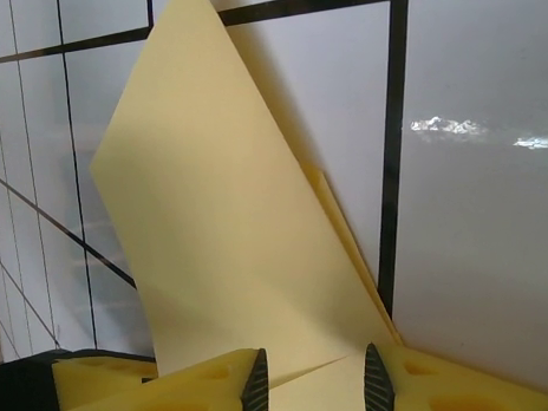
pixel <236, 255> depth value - 0.127 m
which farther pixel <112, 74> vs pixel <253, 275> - Pixel <112, 74>
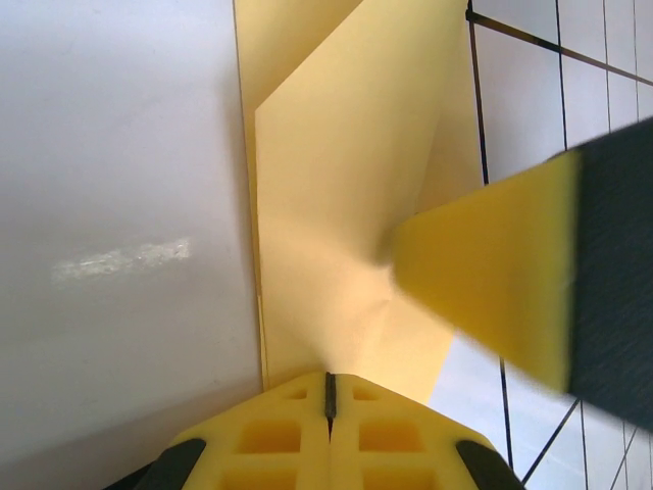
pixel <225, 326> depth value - 0.081 m
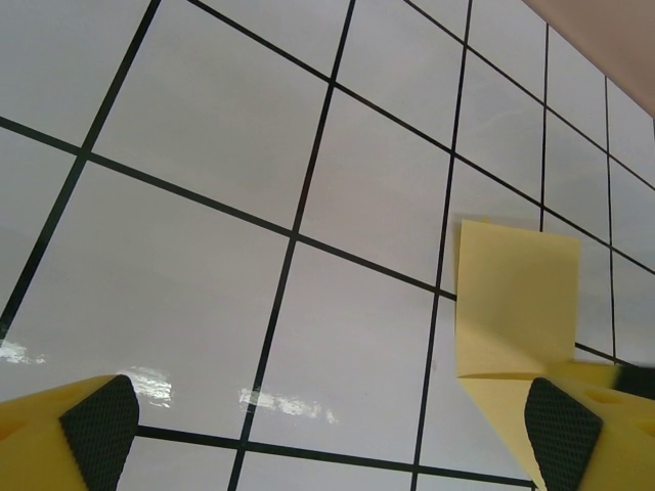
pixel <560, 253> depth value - 0.317 m
